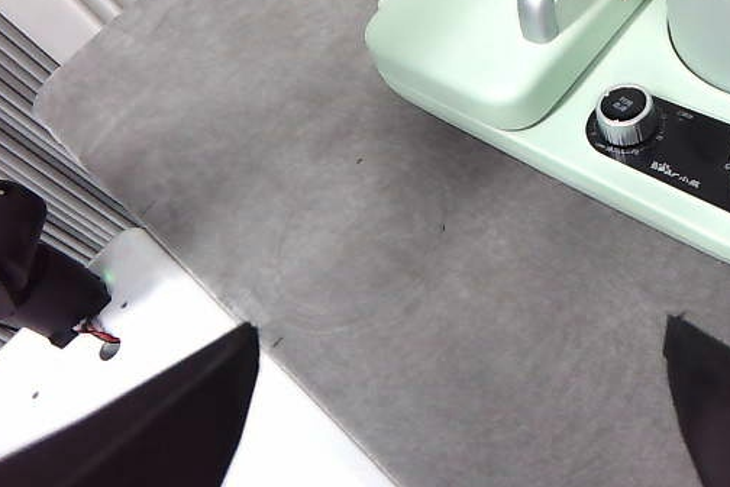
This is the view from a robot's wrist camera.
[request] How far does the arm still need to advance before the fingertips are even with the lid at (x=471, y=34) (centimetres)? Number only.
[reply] 35.1
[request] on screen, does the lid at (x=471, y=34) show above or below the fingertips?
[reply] above
